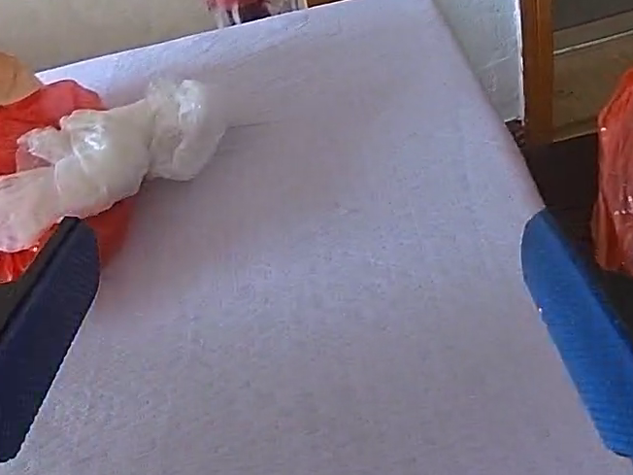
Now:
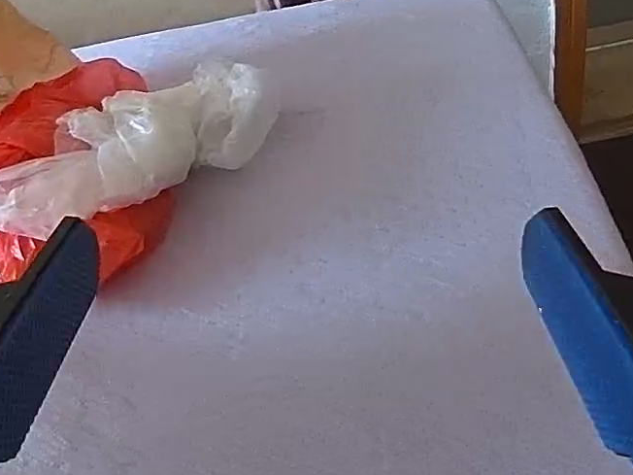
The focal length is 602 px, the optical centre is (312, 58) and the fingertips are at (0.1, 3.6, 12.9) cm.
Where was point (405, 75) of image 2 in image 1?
[348, 85]
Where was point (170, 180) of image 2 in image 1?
[123, 192]
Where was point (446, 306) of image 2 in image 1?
[384, 304]
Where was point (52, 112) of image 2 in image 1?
[15, 132]
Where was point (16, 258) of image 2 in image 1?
out of view
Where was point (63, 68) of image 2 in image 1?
[26, 91]
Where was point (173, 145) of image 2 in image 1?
[125, 159]
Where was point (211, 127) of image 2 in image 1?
[162, 141]
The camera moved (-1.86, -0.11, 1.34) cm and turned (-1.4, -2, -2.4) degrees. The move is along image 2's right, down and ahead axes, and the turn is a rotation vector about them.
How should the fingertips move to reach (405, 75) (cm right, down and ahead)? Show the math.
In image 1: (348, 85)
Lens distortion: small
Corrected for the turn = (348, 85) rotated by (1.4, 2, 2.4) degrees = (368, 72)
Disparity in x = 368 - 405 = -37 px
Pixels from centre = 368 - 312 = 56 px
Depth = (focal length * move right - pixels from centre * move ahead) / disparity = (602 * (-1.86) - 56 * 1.34) / (-37) = (-1119.72 - 75.04) / (-37) = -1194.76 / (-37) = 32.3 cm
Right of the camera = (x - centre x) * depth / focal length = (405 - 312) * 32.3 / 602 = 5.0 cm
Down from the camera = (y - centre y) * depth / focal length = (75 - 58) * 32.3 / 602 = 0.9 cm
Offset = (right, down, depth) - fingertips = (5.0, 0.9, 32.3) - (0.1, 3.6, 12.9) = (4.9, -2.7, 19.4) cm
Would the fingertips close on that exact spot? no
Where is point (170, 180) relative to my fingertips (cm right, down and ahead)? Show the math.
In image 1: (123, 192)
Lens distortion: too large to triangulate
Estimated depth ≈ 25.4 cm
Right of the camera ≈ -6.2 cm
Down from the camera ≈ 5.3 cm
Offset = (right, down, depth) - fingertips = (-6.2, 5.3, 25.4) - (0.1, 3.6, 12.9) = (-6.3, 1.7, 12.5) cm
Would the fingertips close on that exact spot? no
